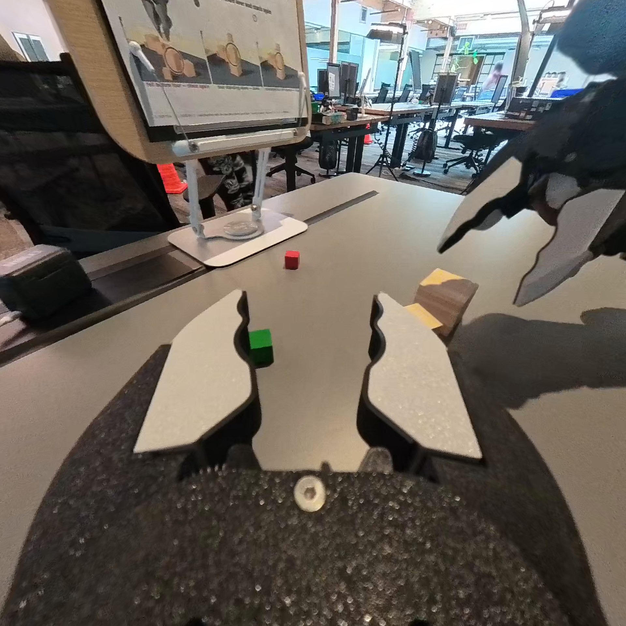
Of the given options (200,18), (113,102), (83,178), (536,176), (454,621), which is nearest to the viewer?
(454,621)

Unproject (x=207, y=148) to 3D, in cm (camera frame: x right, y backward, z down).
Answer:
(-13.2, -33.0, -20.7)

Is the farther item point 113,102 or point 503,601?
point 113,102

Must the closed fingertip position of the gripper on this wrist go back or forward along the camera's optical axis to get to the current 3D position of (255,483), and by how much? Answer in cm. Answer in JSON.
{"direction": "back", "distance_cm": 9.3}

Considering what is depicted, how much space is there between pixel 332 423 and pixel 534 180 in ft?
0.895

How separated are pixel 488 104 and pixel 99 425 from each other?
582.5cm

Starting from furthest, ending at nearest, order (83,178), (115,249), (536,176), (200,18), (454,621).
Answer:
(83,178), (115,249), (200,18), (536,176), (454,621)

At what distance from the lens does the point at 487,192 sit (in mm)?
232

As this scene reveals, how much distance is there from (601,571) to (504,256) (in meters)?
0.426

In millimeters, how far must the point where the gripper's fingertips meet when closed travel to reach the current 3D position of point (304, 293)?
220

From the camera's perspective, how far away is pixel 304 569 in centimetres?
4.1

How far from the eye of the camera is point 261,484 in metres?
0.050

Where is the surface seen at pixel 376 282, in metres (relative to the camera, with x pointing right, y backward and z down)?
(0.094, -0.389, -0.045)

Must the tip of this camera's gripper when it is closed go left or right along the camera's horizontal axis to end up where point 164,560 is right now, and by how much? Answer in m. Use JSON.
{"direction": "left", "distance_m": 0.022}

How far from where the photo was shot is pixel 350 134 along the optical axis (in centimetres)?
246.1

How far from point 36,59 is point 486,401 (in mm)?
3498

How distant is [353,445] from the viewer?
21.1 centimetres

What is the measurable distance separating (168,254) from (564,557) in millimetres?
498

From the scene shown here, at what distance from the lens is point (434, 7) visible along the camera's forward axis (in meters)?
4.839

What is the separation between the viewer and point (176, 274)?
15.25 inches

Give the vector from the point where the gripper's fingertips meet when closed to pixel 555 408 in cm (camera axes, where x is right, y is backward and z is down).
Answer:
(22.3, -9.7, 9.7)

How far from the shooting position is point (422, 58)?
15.619 feet

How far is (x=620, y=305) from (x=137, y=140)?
64.7 centimetres

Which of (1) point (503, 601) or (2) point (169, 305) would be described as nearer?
(1) point (503, 601)

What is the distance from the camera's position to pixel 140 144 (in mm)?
293

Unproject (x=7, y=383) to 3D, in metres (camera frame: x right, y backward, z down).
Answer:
(-0.284, -0.244, 0.065)

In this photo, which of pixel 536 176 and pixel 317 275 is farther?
pixel 317 275
